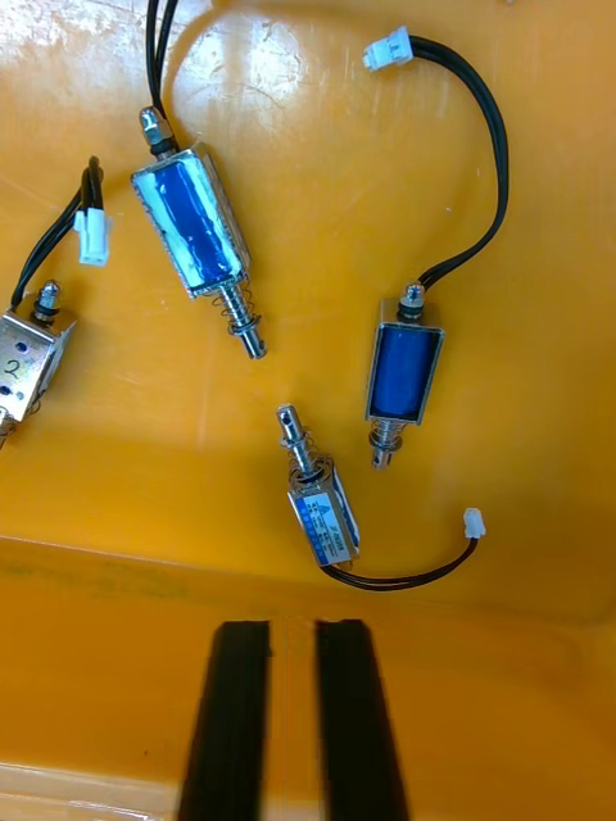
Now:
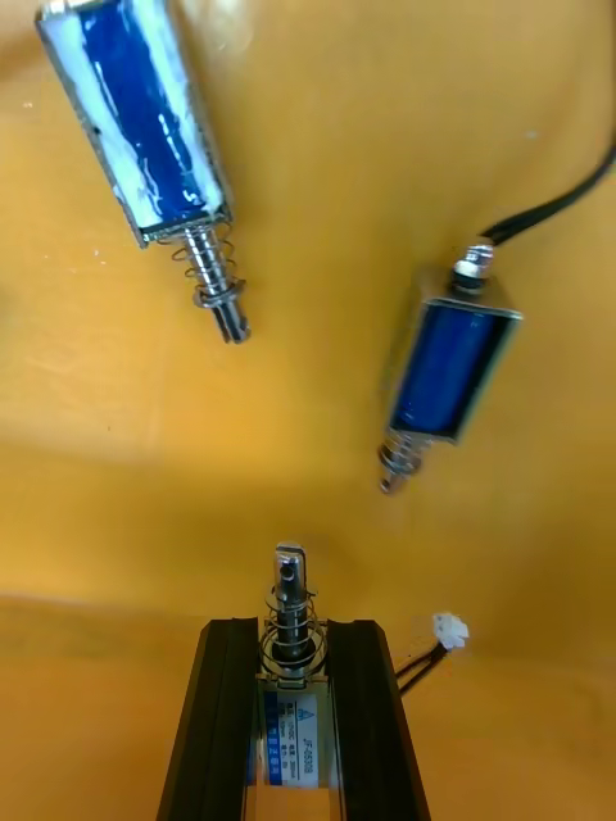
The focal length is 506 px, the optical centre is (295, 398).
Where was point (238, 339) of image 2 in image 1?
[258, 355]
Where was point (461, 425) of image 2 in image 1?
[420, 411]
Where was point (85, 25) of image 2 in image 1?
[157, 177]
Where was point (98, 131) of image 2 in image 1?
[164, 232]
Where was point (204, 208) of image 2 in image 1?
[230, 273]
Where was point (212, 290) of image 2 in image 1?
[239, 323]
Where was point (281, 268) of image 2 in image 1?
[286, 306]
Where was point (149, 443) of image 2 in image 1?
[200, 433]
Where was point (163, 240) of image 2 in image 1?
[206, 293]
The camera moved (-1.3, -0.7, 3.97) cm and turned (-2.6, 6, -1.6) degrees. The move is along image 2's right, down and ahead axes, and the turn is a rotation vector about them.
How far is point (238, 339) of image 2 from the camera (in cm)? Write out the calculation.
Same point in image 1: (258, 355)
Lens distortion: small
Without the rotation = (258, 355) rotated by (2.6, -6, 1.6) degrees = (205, 329)
Disparity in x = 205 - 238 = -33 px
Pixels from centre = 205 - 295 = -90 px
Depth = (focal length · move right - pixels from centre · move ahead) / disparity = (506 · (-1.3) - (-90) · 3.97) / (-33) = (-657.8 - (-357.3)) / (-33) = -300.5 / (-33) = 9.1 cm
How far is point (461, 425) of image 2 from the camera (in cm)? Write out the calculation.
Same point in image 1: (420, 411)
Lens distortion: small
Without the rotation = (420, 411) rotated by (2.6, -6, 1.6) degrees = (365, 391)
Disparity in x = 365 - 461 = -96 px
Pixels from centre = 365 - 295 = 70 px
Depth = (focal length · move right - pixels from centre · move ahead) / disparity = (506 · (-1.3) - 70 · 3.97) / (-96) = (-657.8 - 277.9) / (-96) = -935.7 / (-96) = 9.7 cm
